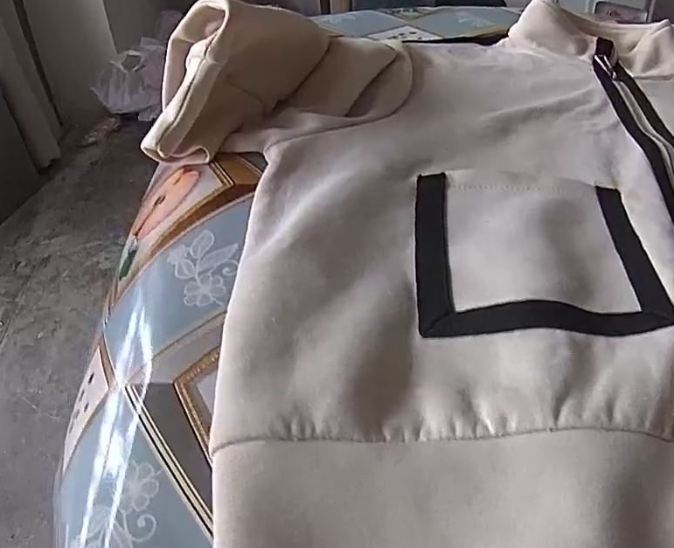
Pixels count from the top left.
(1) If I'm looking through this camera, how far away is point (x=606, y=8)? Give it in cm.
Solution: 155.1 centimetres
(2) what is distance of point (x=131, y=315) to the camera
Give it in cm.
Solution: 27.2 centimetres
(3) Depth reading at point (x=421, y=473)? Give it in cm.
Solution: 16.3 centimetres
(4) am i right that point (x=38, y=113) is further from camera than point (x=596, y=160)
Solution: yes
